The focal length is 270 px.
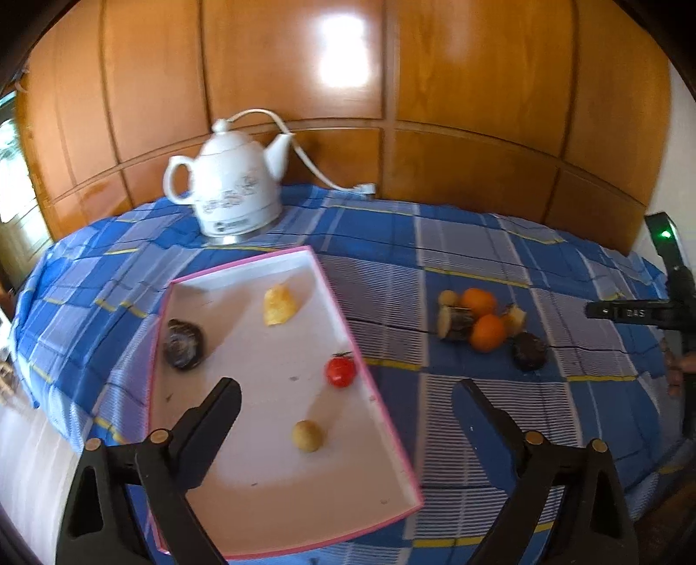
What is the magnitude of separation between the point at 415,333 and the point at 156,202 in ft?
2.48

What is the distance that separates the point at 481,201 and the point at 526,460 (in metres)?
0.56

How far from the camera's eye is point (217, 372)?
229 millimetres

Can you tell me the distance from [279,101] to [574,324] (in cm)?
63.8

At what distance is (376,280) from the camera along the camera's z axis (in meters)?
0.33

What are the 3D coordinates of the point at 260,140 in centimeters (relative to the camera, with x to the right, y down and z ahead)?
(-18.1, -34.6, 46.9)

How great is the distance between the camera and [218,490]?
15.1 centimetres

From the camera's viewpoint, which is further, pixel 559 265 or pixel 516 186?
pixel 516 186

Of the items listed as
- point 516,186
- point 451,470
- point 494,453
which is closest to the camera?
point 494,453

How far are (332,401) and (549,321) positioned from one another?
293mm

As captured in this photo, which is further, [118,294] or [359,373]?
[118,294]

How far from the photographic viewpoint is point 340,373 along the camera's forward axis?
208 mm

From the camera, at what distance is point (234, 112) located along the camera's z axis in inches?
16.70

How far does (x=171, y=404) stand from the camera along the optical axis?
0.659 feet

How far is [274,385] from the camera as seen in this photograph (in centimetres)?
22.2

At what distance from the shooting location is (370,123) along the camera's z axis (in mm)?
429

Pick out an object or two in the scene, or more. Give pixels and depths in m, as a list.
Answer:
- pink-rimmed white tray [345, 333]: 0.234 m
- white kettle [235, 191]: 0.348 m
- small tan ball [308, 435]: 0.171 m
- dark wrinkled fruit [183, 350]: 0.219 m
- red tomato [340, 372]: 0.208 m

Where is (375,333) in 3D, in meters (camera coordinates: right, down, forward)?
(0.030, 0.030, 0.268)
